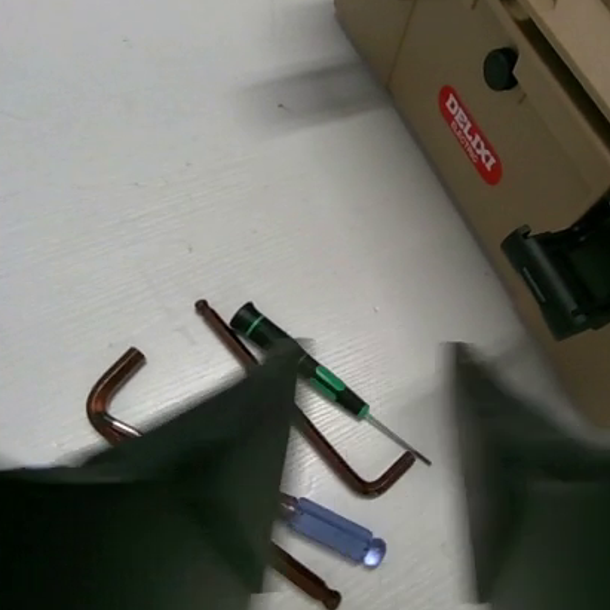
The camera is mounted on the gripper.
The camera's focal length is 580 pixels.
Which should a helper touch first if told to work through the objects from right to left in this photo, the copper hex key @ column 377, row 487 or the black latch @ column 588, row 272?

the black latch

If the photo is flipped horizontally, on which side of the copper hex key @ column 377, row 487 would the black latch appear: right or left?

left

